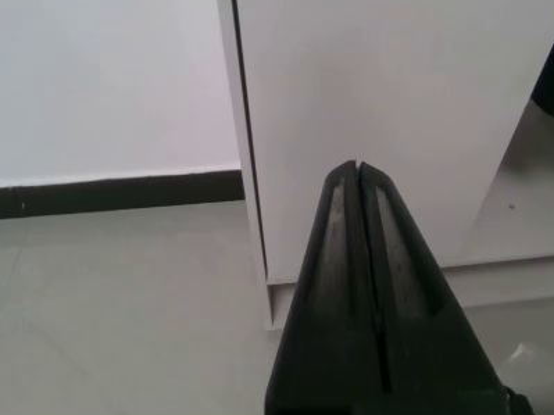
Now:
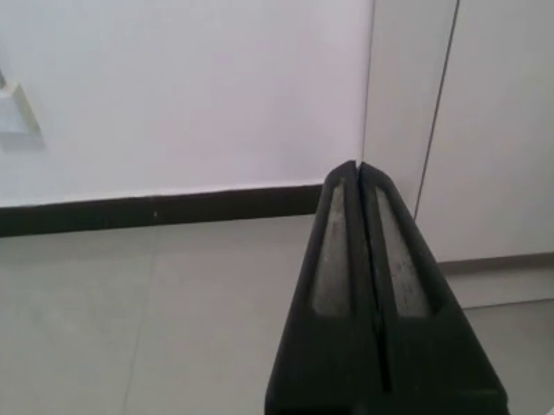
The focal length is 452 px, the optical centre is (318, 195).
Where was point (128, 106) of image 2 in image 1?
out of view
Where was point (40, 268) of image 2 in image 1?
out of view
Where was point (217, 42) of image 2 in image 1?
[41, 14]
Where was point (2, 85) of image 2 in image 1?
out of view
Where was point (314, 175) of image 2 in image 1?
[201, 163]
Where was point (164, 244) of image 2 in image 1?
[31, 239]
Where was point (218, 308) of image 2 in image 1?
[78, 315]
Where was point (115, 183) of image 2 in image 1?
out of view
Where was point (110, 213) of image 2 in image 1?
out of view
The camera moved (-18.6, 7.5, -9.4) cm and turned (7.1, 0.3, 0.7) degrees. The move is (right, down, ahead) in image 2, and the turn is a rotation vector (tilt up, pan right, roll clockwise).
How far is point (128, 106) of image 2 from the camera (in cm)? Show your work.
Same point in image 1: out of view, so can't triangulate
Depth ≈ 67.3 cm
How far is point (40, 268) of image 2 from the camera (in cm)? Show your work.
Same point in image 1: out of view, so can't triangulate
Depth ≈ 73.9 cm
